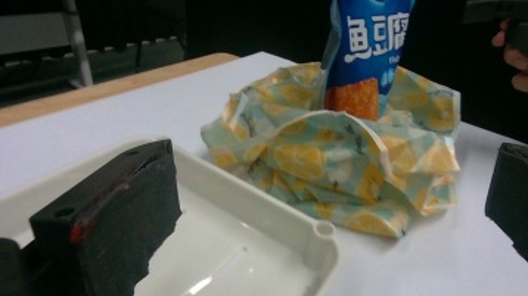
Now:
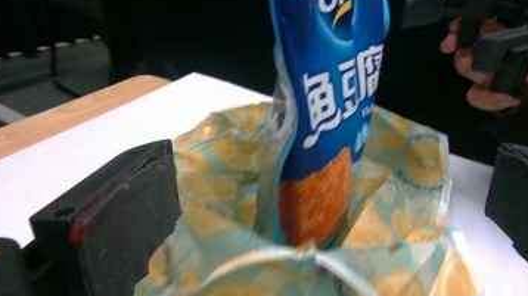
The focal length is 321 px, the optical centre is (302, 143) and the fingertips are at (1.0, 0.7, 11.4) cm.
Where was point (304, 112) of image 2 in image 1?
[345, 37]
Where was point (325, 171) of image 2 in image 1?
[357, 86]
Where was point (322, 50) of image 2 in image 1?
[361, 4]
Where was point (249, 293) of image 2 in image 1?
[302, 146]
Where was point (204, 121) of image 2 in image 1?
[272, 73]
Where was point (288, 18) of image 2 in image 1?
out of view
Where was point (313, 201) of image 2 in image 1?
[348, 108]
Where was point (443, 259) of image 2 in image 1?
[432, 143]
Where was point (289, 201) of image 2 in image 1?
[333, 104]
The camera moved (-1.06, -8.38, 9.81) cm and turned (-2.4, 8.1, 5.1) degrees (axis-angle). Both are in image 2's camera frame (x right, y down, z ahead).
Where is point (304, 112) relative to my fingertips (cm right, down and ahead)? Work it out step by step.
In image 1: (345, 37)
Lens distortion: small
Without the rotation = (345, 37) rotated by (2.4, -8.1, -5.1) degrees = (289, 21)
Shift in y = 21 - 112 = -91 px
Pixels from centre = 21 - 143 = -122 px
Depth = (focal length · move down - pixels from centre · move ahead) / shift = (321 · (-8.38) - (-122) · 9.81) / (-91) = (-2689.98 - (-1196.82)) / (-91) = -1493.16 / (-91) = 16.4 cm
Right of the camera = (x - centre x) · depth / focal length = (304 - 302) · 16.4 / 321 = 0.1 cm
Down from the camera = (y - centre y) · depth / focal length = (112 - 143) · 16.4 / 321 = -1.6 cm
From the fingertips = (right, down, depth) - fingertips = (0.1, -1.6, 16.4) - (1.0, 0.7, 11.4) = (-0.9, -2.3, 5.0) cm
Would the fingertips close on that exact spot? no
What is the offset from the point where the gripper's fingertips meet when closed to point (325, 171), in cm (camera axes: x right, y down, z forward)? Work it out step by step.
In image 1: (357, 86)
Lens distortion: small
Without the rotation = (357, 86) rotated by (2.4, -8.1, -5.1) degrees = (306, 70)
Shift in y = 70 - 171 = -101 px
Pixels from centre = 70 - 143 = -73 px
Depth = (focal length · move down - pixels from centre · move ahead) / shift = (321 · (-8.38) - (-73) · 9.81) / (-101) = (-2689.98 - (-716.13)) / (-101) = -1973.85 / (-101) = 19.5 cm
Right of the camera = (x - centre x) · depth / focal length = (325 - 302) · 19.5 / 321 = 1.4 cm
Down from the camera = (y - centre y) · depth / focal length = (171 - 143) · 19.5 / 321 = 1.7 cm
From the fingertips = (right, down, depth) - fingertips = (1.4, 1.7, 19.5) - (1.0, 0.7, 11.4) = (0.4, 1.0, 8.1) cm
Would the fingertips close on that exact spot? no
